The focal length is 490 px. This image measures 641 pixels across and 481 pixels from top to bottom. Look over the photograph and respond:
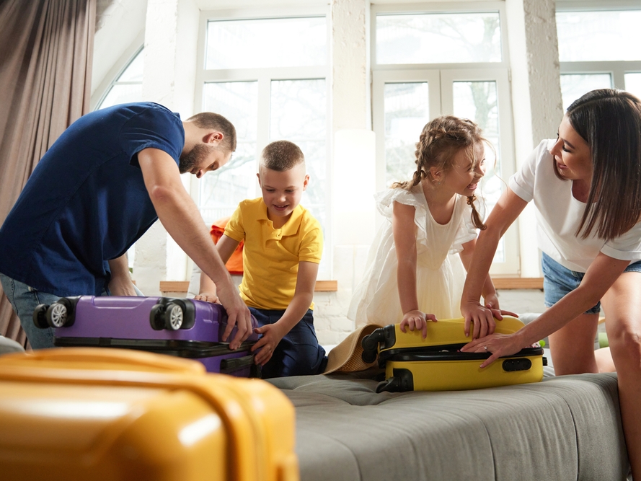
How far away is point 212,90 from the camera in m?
3.37

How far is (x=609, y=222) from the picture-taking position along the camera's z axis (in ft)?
3.33

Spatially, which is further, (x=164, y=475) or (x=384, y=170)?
(x=384, y=170)

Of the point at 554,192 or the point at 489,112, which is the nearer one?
the point at 554,192

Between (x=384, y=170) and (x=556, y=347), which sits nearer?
(x=556, y=347)

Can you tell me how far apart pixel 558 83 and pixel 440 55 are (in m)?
0.78

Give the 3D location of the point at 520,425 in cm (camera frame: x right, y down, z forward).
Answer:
(30, 27, 71)

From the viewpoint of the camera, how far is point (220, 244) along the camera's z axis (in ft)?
5.24

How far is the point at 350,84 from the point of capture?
9.62 feet

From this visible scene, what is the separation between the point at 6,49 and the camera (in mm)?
3077

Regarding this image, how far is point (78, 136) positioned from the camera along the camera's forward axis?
1.15 meters

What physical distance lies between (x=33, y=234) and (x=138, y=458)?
105cm

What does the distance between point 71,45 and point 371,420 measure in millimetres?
3242

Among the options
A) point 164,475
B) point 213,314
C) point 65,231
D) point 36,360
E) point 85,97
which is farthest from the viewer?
point 85,97

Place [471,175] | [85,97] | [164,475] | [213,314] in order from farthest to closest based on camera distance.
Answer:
[85,97] > [471,175] > [213,314] > [164,475]

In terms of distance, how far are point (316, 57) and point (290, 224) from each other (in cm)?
217

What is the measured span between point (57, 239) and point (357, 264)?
1644mm

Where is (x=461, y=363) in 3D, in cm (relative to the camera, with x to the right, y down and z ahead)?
(28, 24, 96)

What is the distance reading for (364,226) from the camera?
251 centimetres

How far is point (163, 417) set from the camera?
236 mm

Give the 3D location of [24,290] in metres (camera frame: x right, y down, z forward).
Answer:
(-0.67, 0.11, 1.12)

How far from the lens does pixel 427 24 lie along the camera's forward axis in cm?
331

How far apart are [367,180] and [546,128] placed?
118 cm
